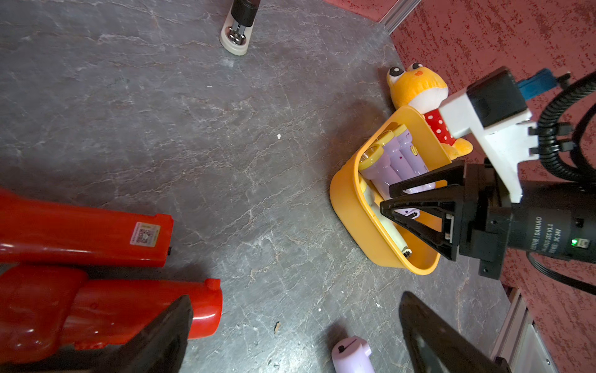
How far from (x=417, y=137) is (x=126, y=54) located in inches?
16.93

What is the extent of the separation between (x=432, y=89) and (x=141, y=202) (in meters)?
0.484

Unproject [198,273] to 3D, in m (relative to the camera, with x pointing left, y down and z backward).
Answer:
(0.087, 0.073, -0.187)

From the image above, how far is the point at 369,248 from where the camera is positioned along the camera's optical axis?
0.884 feet

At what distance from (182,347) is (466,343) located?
0.342 feet

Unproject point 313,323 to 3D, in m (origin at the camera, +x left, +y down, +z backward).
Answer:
(-0.019, 0.140, -0.226)

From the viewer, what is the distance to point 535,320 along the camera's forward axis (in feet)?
1.610

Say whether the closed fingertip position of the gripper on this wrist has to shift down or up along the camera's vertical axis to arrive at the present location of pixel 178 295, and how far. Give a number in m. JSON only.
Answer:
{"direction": "down", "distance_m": 0.023}

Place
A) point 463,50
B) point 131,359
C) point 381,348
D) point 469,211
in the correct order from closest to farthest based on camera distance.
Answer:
point 131,359
point 469,211
point 381,348
point 463,50

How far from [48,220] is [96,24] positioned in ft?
0.628

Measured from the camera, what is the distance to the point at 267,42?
32.1 cm

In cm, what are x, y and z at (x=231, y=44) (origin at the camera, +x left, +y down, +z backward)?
(8.4, -17.1, -27.4)

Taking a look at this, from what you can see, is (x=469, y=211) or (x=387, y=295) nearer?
(x=469, y=211)

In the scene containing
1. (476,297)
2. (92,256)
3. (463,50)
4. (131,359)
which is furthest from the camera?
(463,50)

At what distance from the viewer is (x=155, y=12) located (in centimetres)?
24.1

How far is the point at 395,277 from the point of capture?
310 millimetres

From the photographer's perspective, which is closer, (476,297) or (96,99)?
(96,99)

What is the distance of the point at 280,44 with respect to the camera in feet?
1.101

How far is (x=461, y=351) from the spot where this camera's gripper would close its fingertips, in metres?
0.060

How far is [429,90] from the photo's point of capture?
1.304 ft

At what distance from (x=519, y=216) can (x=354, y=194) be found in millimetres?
132

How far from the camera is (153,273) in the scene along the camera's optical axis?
171mm

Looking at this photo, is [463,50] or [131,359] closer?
[131,359]

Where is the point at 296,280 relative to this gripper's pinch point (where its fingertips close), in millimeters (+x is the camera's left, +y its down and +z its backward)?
(0, 48, -135)

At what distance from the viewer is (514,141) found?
159 millimetres

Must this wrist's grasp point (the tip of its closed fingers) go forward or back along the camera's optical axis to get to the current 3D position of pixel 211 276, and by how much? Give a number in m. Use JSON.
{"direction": "forward", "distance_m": 0.096}

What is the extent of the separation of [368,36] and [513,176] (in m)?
0.474
